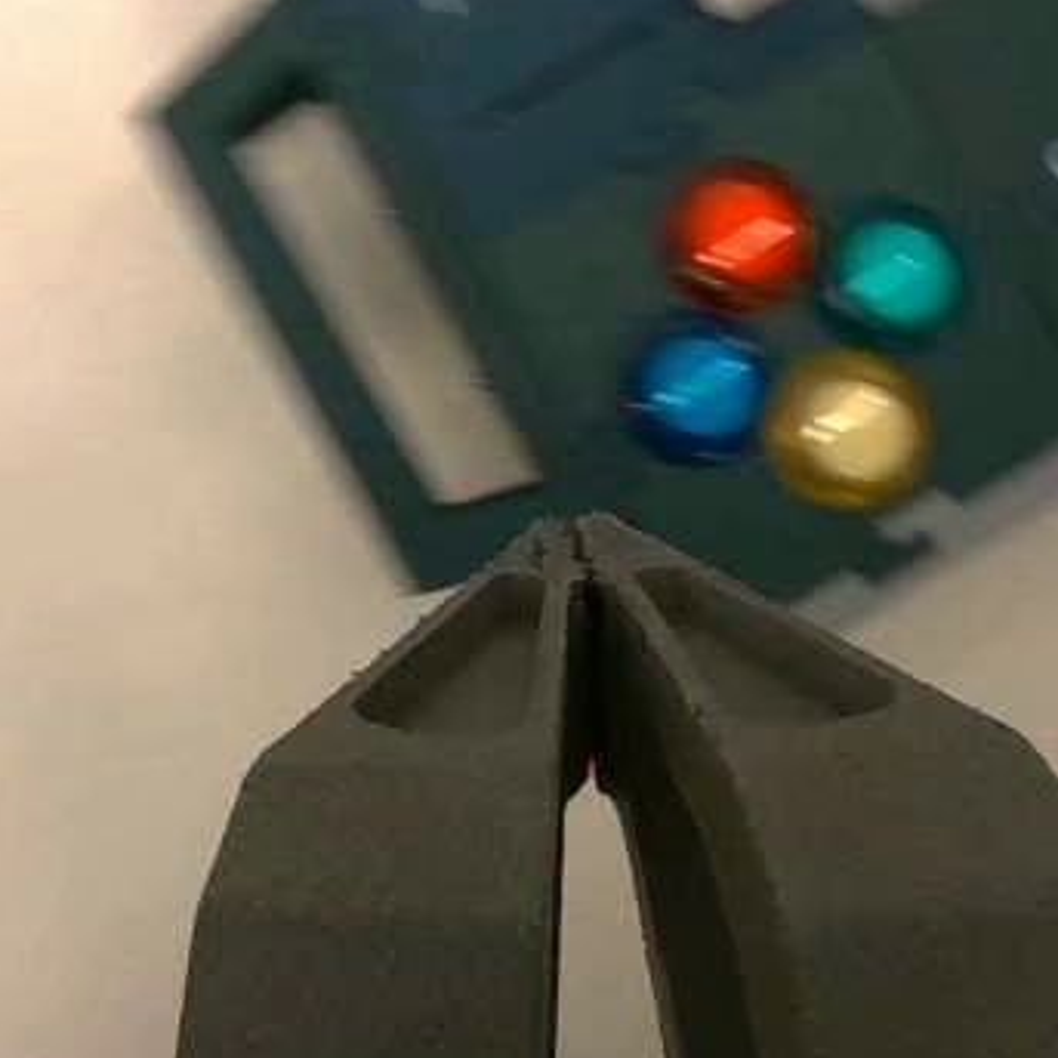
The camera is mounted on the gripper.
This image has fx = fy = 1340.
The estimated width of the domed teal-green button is 27 millimetres.
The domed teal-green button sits 274 millimetres from the camera.
